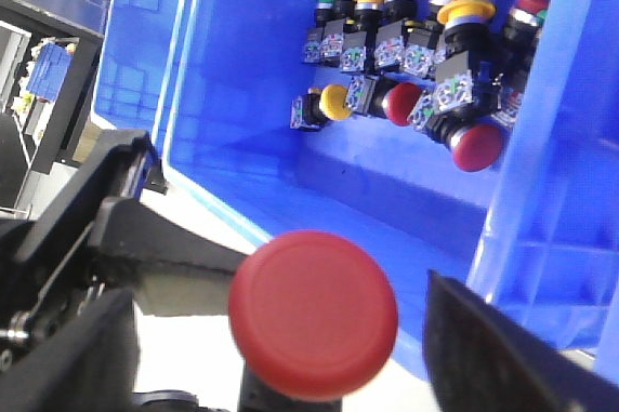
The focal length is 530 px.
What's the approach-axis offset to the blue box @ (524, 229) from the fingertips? approx. 3.3 inches
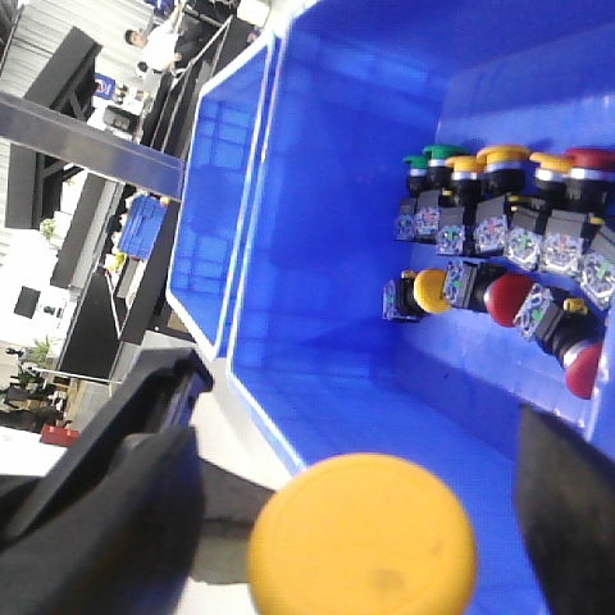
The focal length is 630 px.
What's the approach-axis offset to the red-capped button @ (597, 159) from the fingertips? approx. 10.5 inches
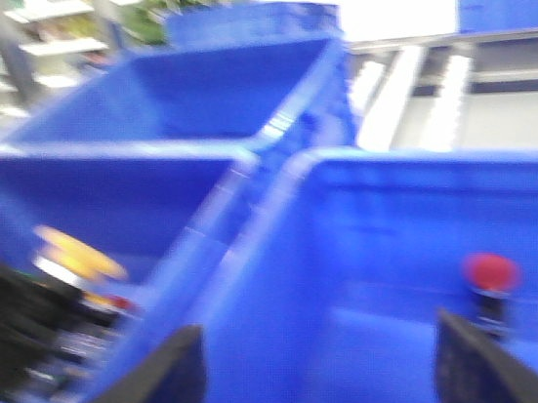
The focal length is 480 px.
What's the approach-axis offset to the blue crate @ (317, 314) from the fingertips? approx. 10.8 inches
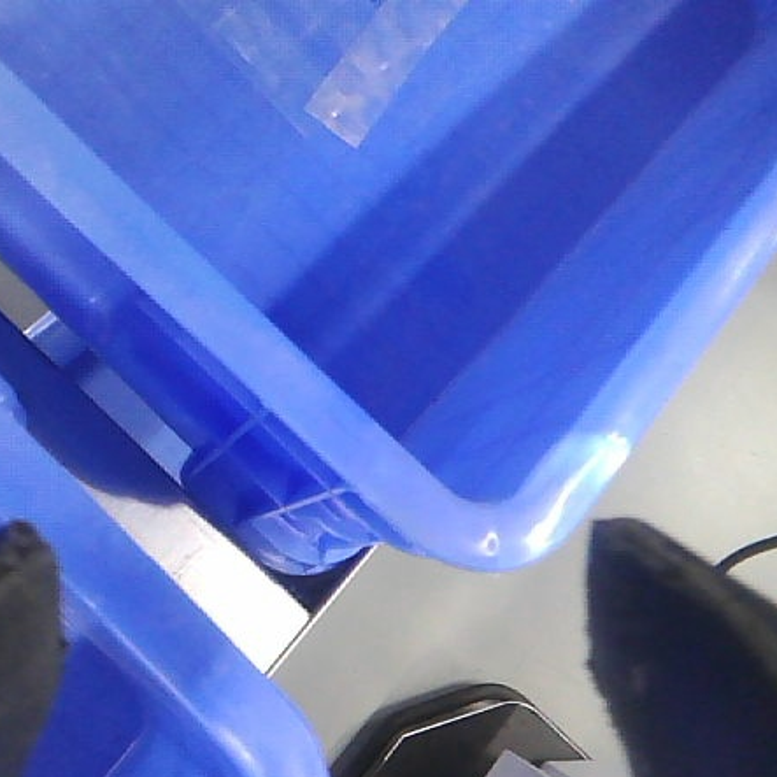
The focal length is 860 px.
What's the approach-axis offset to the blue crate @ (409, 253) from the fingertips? approx. 11.2 inches
